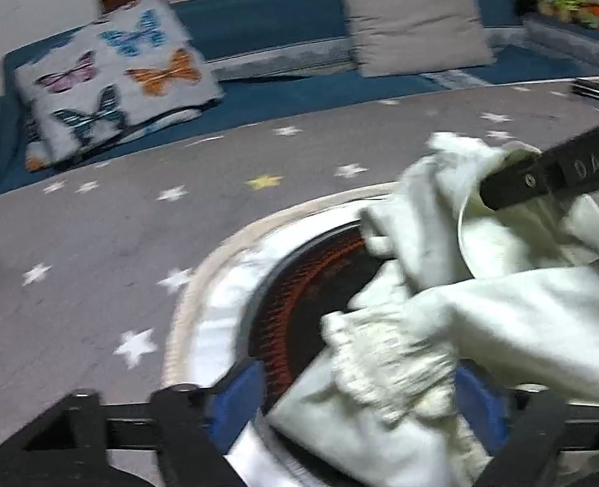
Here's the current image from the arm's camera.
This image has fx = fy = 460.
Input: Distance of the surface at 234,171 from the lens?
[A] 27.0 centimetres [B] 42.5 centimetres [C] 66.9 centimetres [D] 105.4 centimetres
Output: [B] 42.5 centimetres
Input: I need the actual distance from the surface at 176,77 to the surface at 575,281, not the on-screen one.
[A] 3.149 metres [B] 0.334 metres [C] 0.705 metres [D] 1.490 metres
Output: [D] 1.490 metres
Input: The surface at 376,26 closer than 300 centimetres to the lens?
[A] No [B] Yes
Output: [B] Yes
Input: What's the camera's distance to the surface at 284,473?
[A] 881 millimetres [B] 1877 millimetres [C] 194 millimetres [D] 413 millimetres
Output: [C] 194 millimetres
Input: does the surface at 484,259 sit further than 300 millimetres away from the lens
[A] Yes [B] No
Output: [B] No
